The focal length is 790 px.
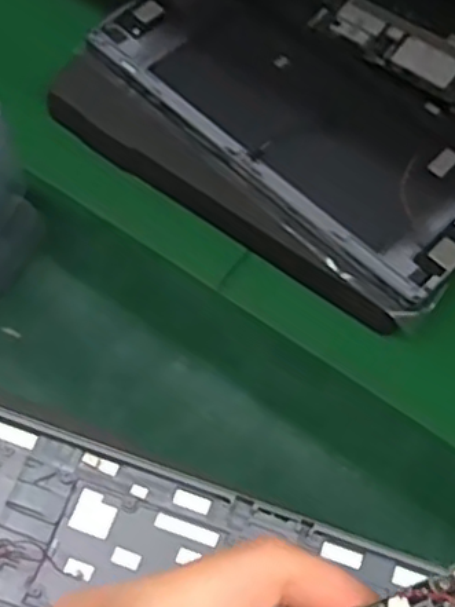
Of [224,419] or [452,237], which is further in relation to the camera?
[452,237]

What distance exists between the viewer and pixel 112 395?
0.399m

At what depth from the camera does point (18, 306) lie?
420mm

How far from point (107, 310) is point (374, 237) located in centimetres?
15.0

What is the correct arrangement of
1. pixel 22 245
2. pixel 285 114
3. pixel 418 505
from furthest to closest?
pixel 285 114 → pixel 22 245 → pixel 418 505

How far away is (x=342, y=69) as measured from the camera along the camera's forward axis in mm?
511

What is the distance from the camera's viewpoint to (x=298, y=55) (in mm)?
515

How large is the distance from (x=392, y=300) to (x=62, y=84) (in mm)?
231

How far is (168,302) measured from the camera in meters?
0.436

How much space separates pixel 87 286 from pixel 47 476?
17.9 cm

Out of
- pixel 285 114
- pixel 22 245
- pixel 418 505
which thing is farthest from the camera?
pixel 285 114

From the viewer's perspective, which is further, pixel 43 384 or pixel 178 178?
pixel 178 178

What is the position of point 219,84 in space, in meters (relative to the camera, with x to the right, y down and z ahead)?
(-0.005, -0.125, 0.497)

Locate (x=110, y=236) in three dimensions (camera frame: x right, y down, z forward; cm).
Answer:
(-6.5, -3.6, 44.9)

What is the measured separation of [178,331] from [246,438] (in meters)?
0.072

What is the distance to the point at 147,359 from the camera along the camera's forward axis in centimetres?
41.4

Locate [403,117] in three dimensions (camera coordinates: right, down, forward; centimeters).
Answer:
(10.3, -10.6, 49.4)

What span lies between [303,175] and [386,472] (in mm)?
175

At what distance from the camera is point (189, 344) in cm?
42.3

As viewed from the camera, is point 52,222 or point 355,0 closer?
point 52,222

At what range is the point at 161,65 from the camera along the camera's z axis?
503mm

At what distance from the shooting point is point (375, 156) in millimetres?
479

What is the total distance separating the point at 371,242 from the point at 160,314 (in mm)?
121
